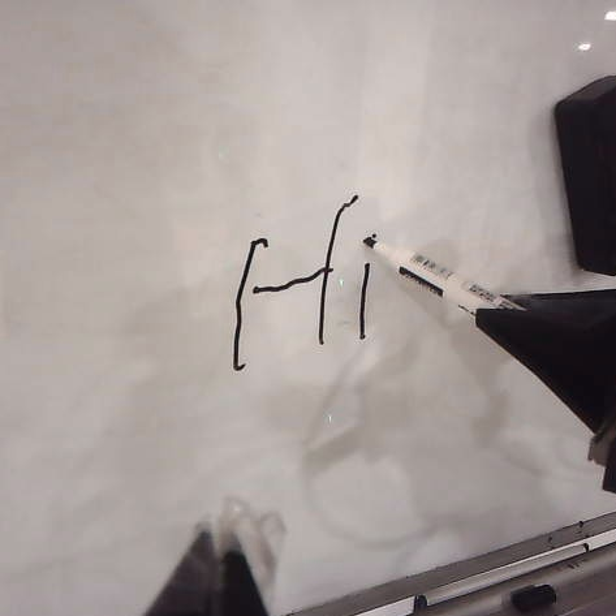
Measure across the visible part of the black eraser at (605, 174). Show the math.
Physical span ≈ 12.8 cm
Endpoints: (597, 79), (614, 274)
Span in the image = √((614 - 597)² + (274 - 79)²) = 196 px
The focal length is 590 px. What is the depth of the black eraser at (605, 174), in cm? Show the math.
Depth = focal length × physical span / span in the image = 590 × 12.8 / 196 = 38.5 cm
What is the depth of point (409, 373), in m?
0.392
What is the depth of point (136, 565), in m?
0.346
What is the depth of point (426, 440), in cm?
41.7
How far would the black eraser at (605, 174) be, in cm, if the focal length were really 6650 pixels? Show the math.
Depth = focal length × physical span / span in the image = 6650 × 12.8 / 196 = 434.3 cm
